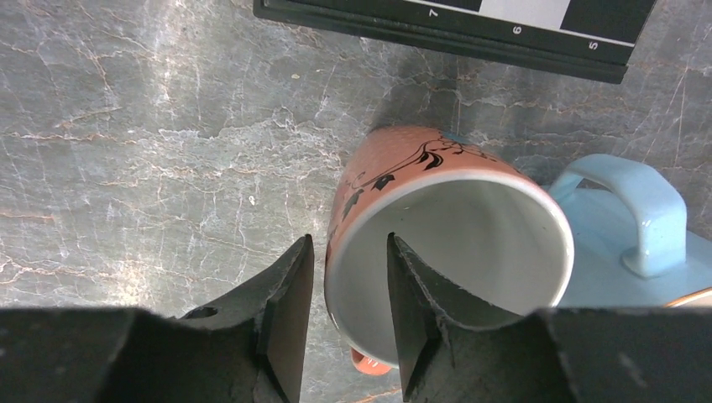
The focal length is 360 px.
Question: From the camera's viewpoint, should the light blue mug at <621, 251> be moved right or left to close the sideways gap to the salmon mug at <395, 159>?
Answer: left

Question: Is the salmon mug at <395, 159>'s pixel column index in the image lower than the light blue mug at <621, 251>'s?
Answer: yes

